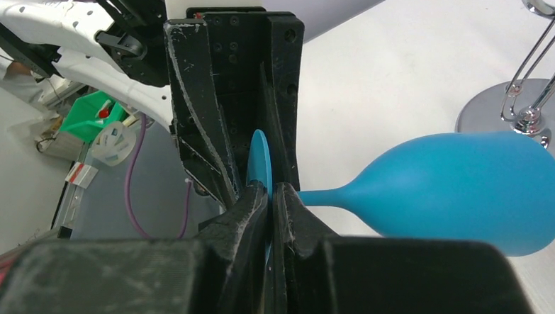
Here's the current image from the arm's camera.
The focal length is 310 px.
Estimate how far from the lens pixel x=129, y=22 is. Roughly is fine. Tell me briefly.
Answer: Measured from the camera, pixel x=129, y=22 is 25 cm away.
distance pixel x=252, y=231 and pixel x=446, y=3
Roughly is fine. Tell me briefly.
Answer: Measured in 3D, the distance from pixel x=252, y=231 to pixel x=446, y=3 is 61 cm.
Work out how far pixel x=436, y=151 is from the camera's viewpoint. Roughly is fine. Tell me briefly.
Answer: Pixel x=436, y=151 lies at roughly 15 cm from the camera.
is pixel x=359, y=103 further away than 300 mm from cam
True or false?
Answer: true
